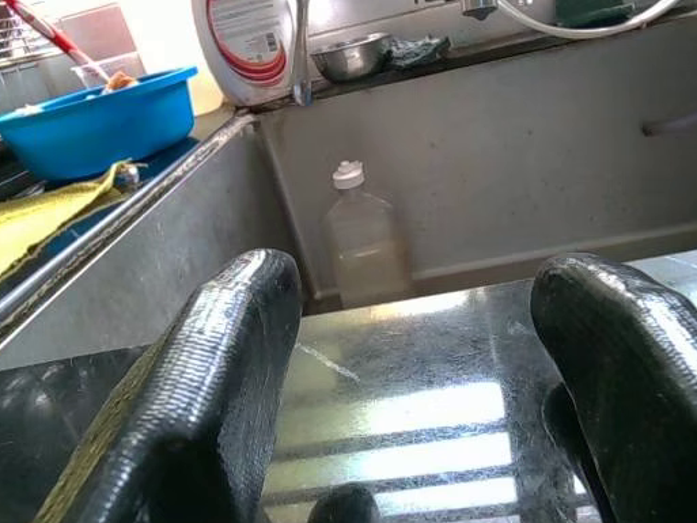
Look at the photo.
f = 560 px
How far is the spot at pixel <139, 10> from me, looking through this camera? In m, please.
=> 0.533 m
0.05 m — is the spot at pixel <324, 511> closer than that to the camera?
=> nope
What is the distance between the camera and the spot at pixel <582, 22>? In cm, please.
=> 47.6 cm
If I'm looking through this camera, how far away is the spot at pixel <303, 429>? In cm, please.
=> 11.0 cm
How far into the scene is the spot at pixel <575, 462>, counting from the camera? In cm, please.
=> 8.7 cm
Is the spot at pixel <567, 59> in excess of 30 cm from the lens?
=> yep
